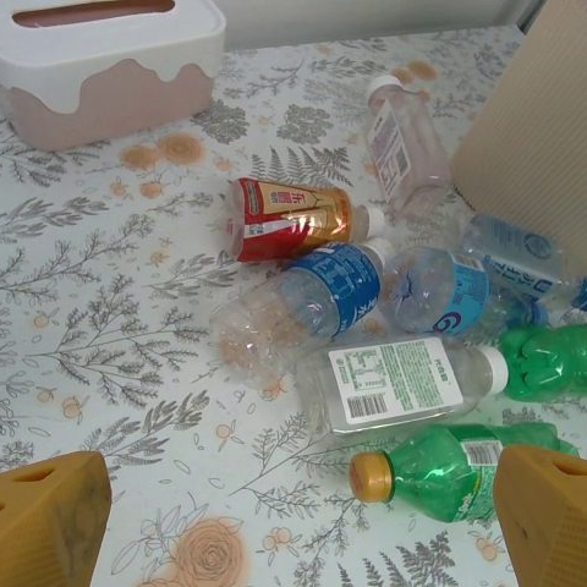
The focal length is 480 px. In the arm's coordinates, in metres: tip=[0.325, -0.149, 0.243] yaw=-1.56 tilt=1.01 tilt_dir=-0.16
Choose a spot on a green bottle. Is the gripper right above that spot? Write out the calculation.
Green bottle: pixel (442, 470)
Going straight down, the gripper lands at: (202, 547)
Offset right in the picture ≈ 0.140 m
Offset up in the picture ≈ 0.041 m
Picture right, in the arm's axes = (cos(yaw), sin(yaw)) = (cos(-1.56), sin(-1.56)) = (0.011, -1.000)
Picture up, in the arm's axes = (-sin(yaw), cos(yaw)) = (1.000, 0.011)
Move = offset right × picture right + offset up × picture up = 0.140 × (0.011, -1.000) + 0.041 × (1.000, 0.011) = (0.043, -0.140) m
Goal = tip + move = (0.325, -0.149) + (0.043, -0.140) = (0.368, -0.289) m
Distance to move = √(0.043² + (-0.140)²) = 0.146 m
Lined up (within 0.02 m)? 0.146 ≥ 0.02, so no
